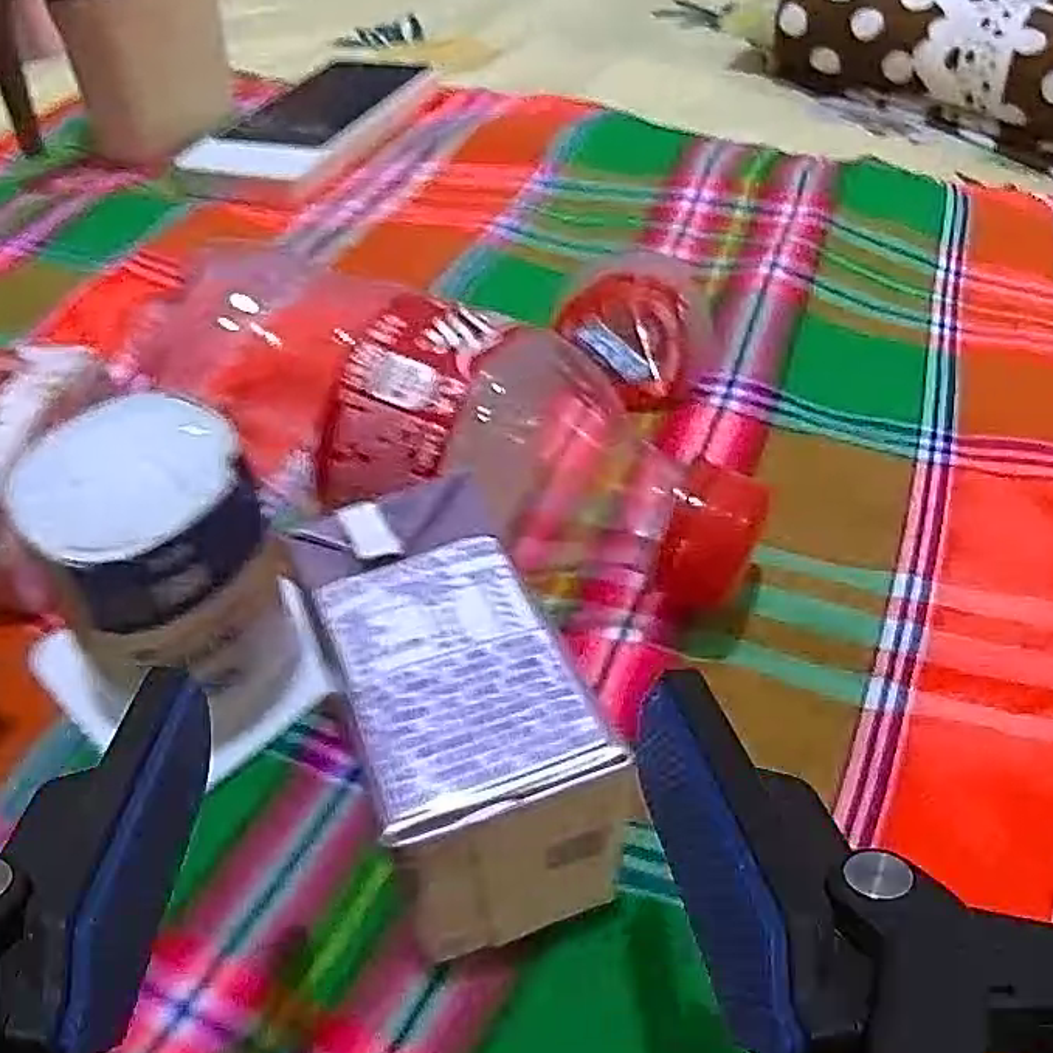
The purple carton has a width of 3.4cm.
